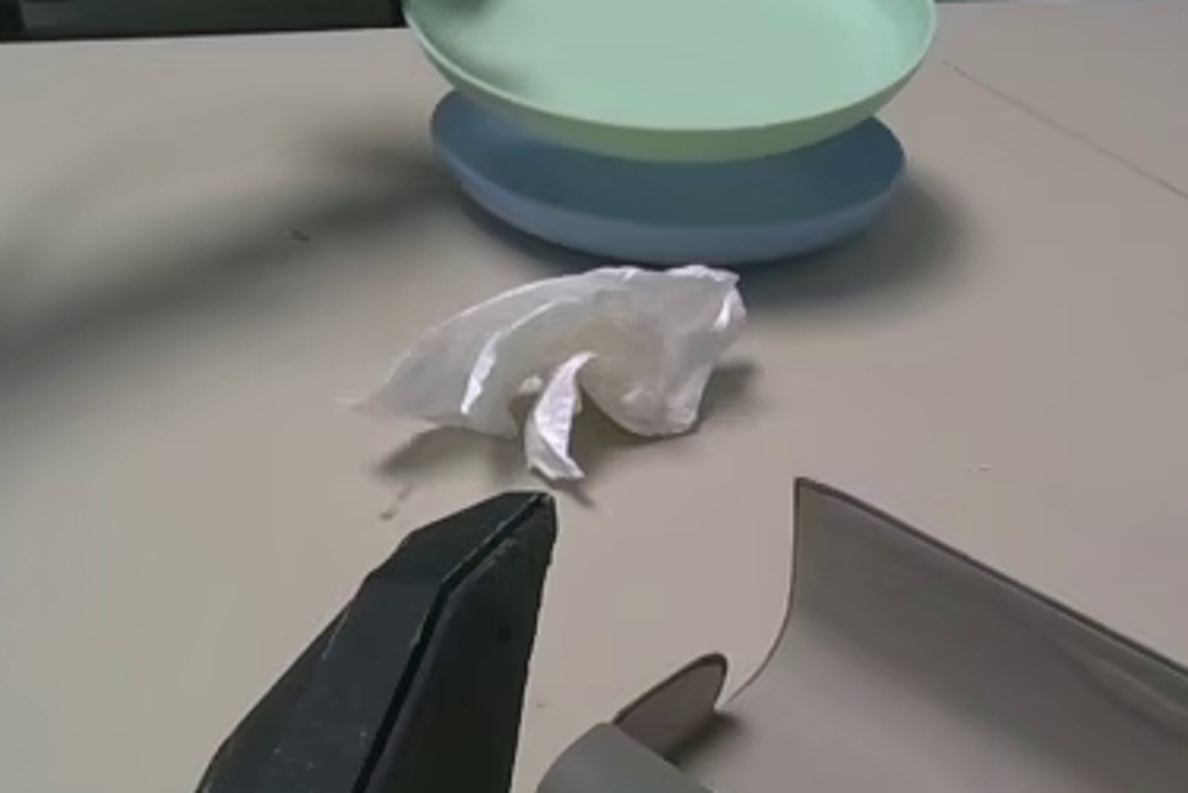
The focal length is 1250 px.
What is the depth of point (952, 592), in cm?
25.3
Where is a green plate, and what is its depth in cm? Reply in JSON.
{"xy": [649, 20], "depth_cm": 49.4}
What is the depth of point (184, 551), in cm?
29.6
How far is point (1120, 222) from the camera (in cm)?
55.0
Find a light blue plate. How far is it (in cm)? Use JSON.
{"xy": [810, 197], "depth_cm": 46.6}
